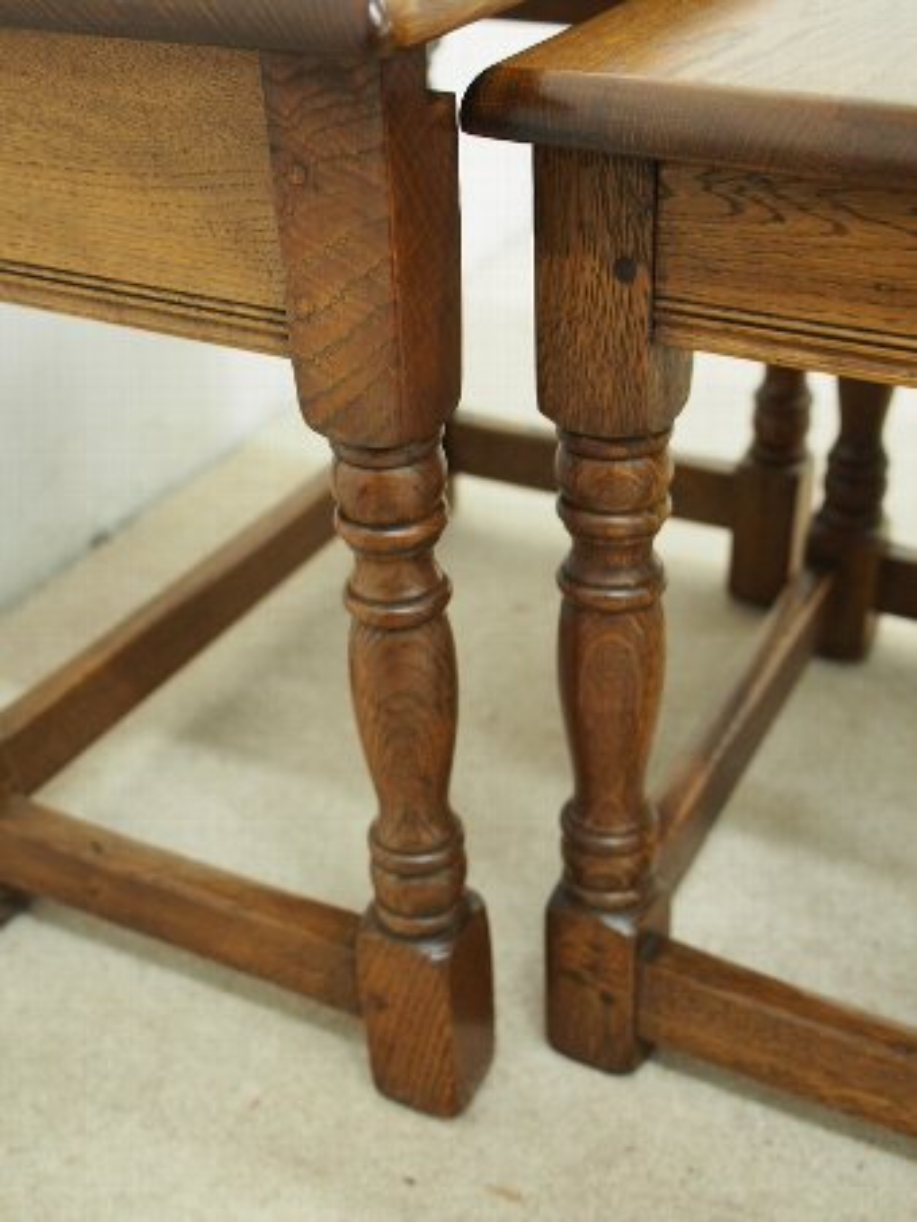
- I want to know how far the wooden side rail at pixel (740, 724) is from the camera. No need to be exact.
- approx. 128cm
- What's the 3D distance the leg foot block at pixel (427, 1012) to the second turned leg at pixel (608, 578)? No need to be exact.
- approx. 22cm
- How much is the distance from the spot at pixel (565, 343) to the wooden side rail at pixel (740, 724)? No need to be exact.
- approx. 35cm
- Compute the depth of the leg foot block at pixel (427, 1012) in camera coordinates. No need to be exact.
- approx. 111cm
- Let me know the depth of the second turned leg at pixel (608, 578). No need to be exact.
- approx. 103cm
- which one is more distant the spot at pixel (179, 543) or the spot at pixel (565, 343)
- the spot at pixel (179, 543)
